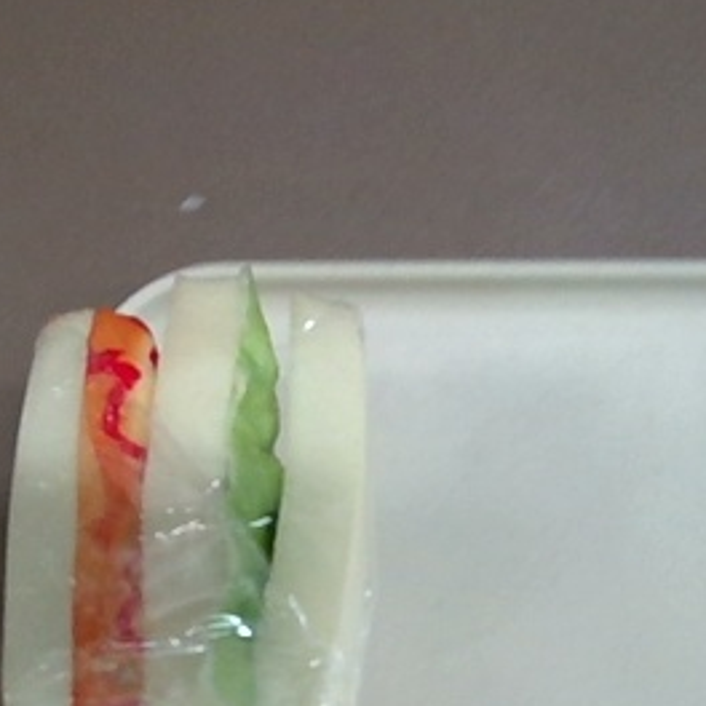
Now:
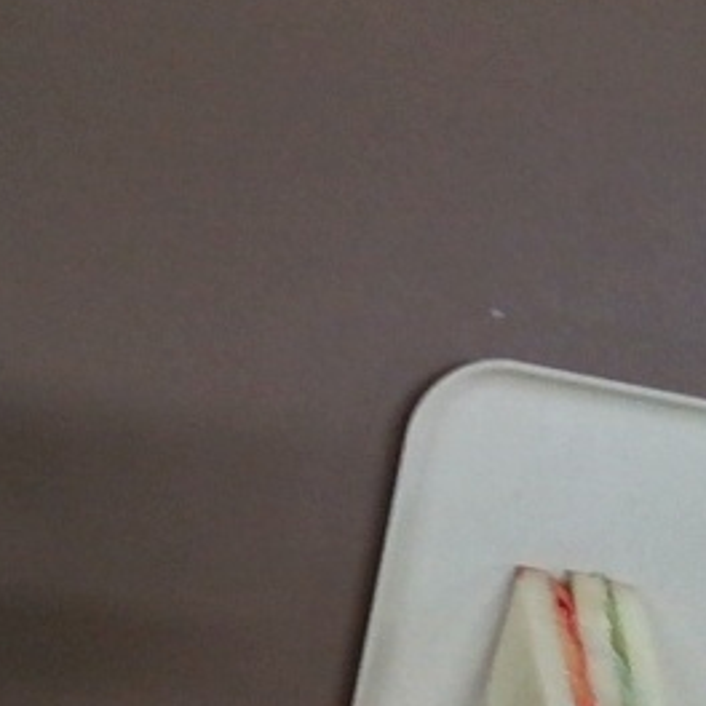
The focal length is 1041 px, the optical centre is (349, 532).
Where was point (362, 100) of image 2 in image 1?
out of view
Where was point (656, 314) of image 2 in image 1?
[443, 146]
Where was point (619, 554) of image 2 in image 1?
[472, 537]
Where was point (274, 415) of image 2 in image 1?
out of view
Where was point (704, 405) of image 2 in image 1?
[550, 271]
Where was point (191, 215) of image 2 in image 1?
out of view
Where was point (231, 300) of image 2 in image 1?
out of view
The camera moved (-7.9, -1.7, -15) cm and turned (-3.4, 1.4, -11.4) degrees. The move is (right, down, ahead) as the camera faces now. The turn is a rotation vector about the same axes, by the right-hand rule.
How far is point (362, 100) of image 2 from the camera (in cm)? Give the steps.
In image 1: out of view, so can't triangulate
Depth by eye ≈ 36.9 cm
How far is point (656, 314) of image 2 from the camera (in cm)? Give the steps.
In image 1: (443, 146)
Lens distortion: small
Corrected for the turn = (443, 146) rotated by (3.4, -1.4, 11.4) degrees = (502, 100)
Disparity in y = 100 - 314 = -214 px
Pixels from centre = 100 - 532 = -432 px
Depth = (focal length * move down - pixels from centre * move ahead) / disparity = (1041 * (-1.7) - (-432) * (-15)) / (-214) = (-1769.7 - 6480) / (-214) = -8249.7 / (-214) = 38.6 cm
